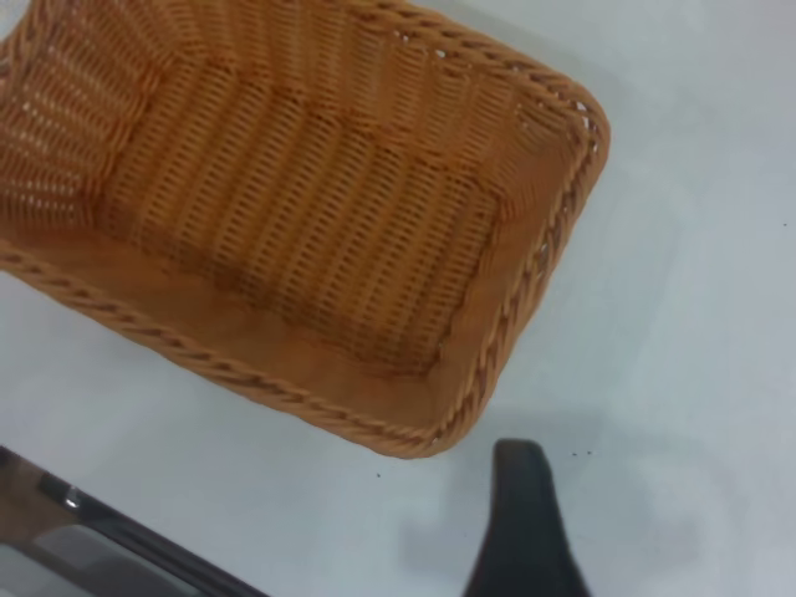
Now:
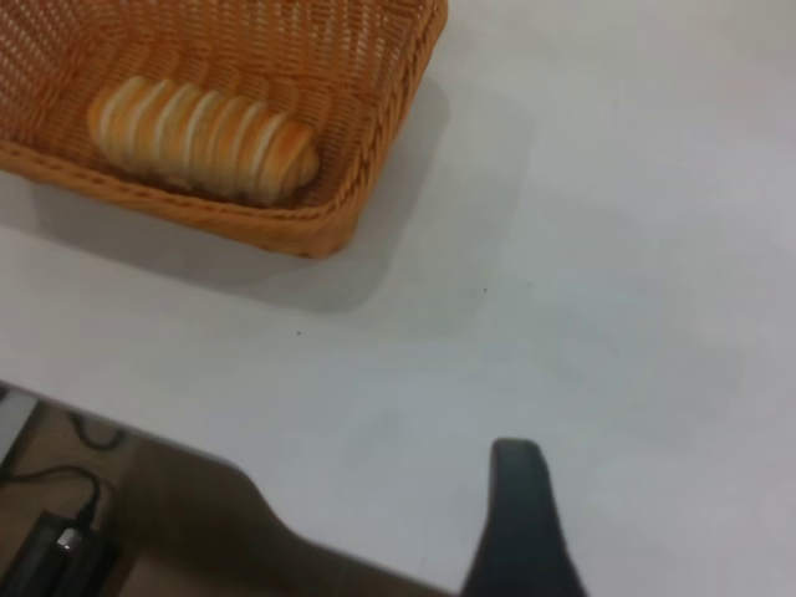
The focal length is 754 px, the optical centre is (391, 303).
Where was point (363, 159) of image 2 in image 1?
[480, 366]
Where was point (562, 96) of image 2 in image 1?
[723, 202]
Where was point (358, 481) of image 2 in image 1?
out of view
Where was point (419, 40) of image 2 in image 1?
[567, 194]
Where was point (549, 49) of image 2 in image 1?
[718, 129]
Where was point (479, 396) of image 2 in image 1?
hidden
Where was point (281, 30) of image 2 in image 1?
[395, 97]
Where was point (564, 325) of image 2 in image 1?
[672, 509]
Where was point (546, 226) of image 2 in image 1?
[673, 381]
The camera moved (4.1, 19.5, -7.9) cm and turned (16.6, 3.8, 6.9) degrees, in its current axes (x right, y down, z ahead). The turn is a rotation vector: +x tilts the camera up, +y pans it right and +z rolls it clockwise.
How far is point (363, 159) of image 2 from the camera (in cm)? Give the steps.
In image 1: (480, 366)
Lens distortion: small
With the camera's turn undone = (480, 366) rotated by (-16.6, -3.8, -6.9) degrees = (455, 587)
Disparity in y = 587 - 159 = 428 px
Pixels from centre = 587 - 303 = 284 px
Depth = (focal length × move down - pixels from centre × move ahead) / disparity = (754 × 19.5 - 284 × (-7.9)) / 428 = (14703 - (-2243.6)) / 428 = 16946.6 / 428 = 39.6 cm
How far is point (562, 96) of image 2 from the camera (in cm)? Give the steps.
In image 1: (723, 202)
Lens distortion: small
With the camera's turn undone = (723, 202) rotated by (-16.6, -3.8, -6.9) degrees = (663, 386)
Disparity in y = 386 - 96 = 290 px
Pixels from centre = 386 - 303 = 83 px
Depth = (focal length × move down - pixels from centre × move ahead) / disparity = (754 × 19.5 - 83 × (-7.9)) / 290 = (14703 - (-655.7)) / 290 = 15358.7 / 290 = 53.0 cm
